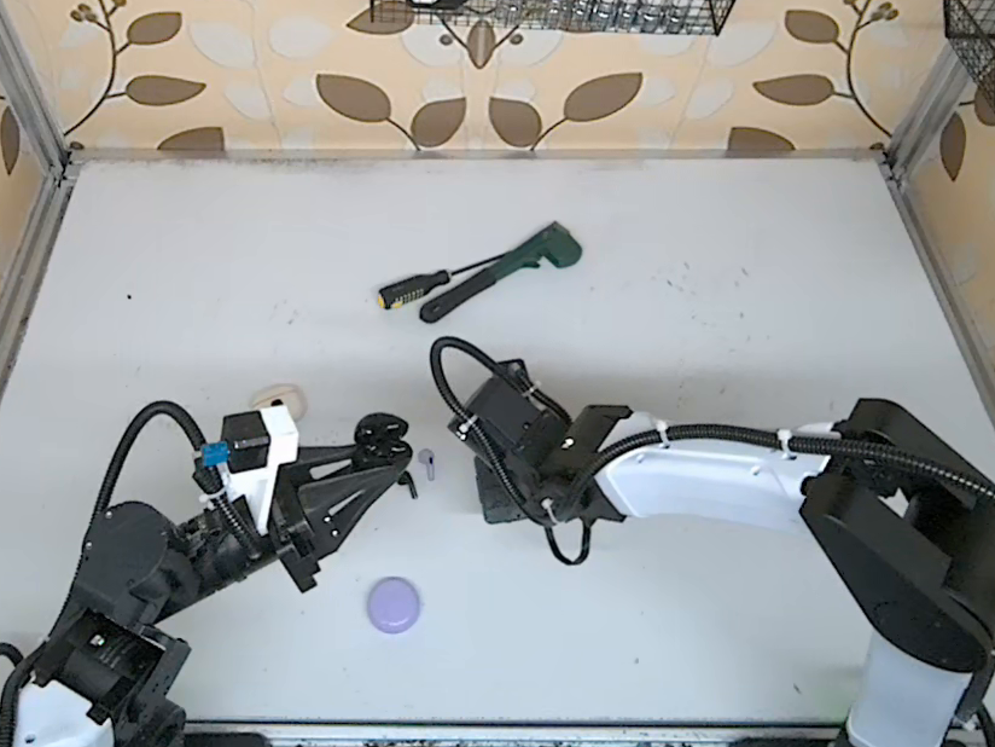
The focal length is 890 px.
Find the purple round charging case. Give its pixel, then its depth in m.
(394, 602), 0.847 m
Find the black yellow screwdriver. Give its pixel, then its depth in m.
(396, 293), 1.052 m
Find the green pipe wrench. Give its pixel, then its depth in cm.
(556, 245), 110.9 cm
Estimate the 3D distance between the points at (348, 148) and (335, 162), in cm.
3.3
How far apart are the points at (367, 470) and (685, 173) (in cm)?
73.1
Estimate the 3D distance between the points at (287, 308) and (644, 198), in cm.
50.8
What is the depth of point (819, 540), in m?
0.480
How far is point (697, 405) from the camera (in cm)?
98.8
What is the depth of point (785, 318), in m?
1.056
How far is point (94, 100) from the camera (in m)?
1.201
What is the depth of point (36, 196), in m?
1.247
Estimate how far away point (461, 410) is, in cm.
72.3
